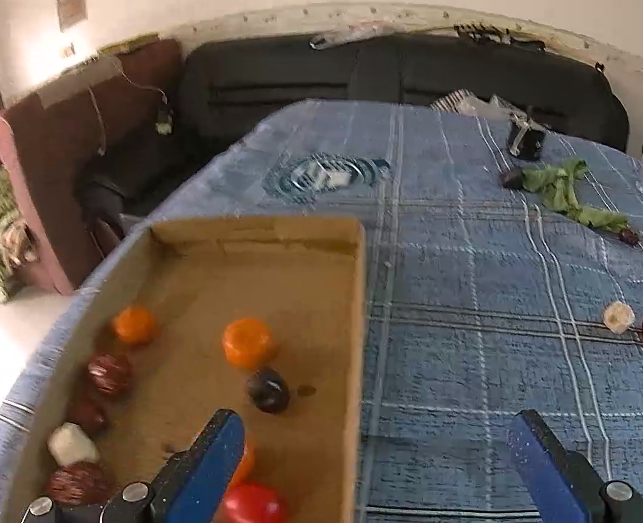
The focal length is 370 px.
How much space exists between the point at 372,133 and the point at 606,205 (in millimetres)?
368

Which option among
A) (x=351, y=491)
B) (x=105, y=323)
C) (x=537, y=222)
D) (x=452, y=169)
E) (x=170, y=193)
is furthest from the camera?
(x=170, y=193)

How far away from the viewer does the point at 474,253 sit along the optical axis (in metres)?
0.32

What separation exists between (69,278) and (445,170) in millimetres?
1536

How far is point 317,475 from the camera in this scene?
0.18m

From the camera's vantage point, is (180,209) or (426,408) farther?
(180,209)

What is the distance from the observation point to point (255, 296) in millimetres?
291

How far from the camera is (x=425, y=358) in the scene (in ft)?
0.79

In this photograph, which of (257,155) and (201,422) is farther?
(257,155)

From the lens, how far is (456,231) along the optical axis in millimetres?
346

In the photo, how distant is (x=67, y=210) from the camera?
1238mm

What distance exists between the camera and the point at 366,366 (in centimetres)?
23.8

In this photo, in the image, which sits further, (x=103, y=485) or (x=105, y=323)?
(x=105, y=323)

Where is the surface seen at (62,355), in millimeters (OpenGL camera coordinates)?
(-189, -58, -215)

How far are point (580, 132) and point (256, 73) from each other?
1.26 meters

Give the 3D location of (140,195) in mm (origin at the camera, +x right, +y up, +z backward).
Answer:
(-672, 259, -1255)

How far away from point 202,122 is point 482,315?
151.9 cm

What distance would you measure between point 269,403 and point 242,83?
1.49 m

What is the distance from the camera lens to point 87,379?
23.0cm

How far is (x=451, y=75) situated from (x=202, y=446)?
4.513 feet

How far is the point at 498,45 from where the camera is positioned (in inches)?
43.99

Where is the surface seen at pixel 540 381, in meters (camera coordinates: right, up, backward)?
(0.148, -0.079, -0.214)

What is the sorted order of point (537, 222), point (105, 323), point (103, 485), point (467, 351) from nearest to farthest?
point (103, 485)
point (467, 351)
point (105, 323)
point (537, 222)
